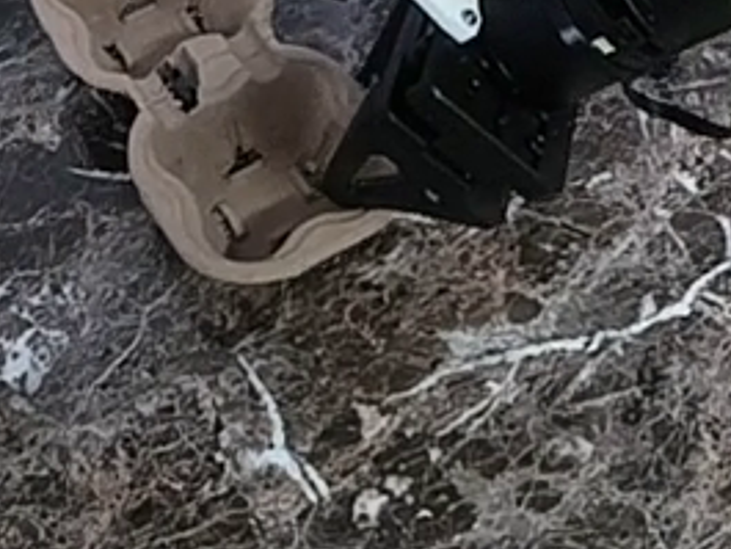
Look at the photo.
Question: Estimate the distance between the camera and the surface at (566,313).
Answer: 41.5 centimeters

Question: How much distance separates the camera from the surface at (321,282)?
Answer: 41.3 centimeters

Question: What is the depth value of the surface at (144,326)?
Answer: 39.9 centimeters

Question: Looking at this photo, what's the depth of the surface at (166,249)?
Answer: 41.6 centimeters

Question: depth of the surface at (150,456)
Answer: 37.6 centimeters

